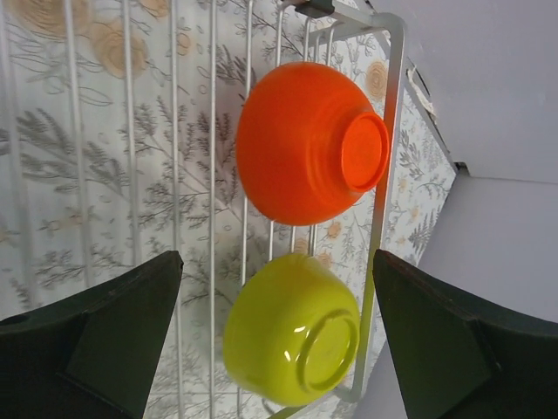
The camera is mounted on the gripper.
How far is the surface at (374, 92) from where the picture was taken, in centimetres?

Depth: 35.8 cm.

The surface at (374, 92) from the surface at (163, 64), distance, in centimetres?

Looks like 22.6 cm.

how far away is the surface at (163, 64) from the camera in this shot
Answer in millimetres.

I'd estimate 216 mm.

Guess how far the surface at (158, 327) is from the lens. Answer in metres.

0.121 m, roughly.

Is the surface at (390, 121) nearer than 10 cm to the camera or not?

No

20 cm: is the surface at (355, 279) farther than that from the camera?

Yes

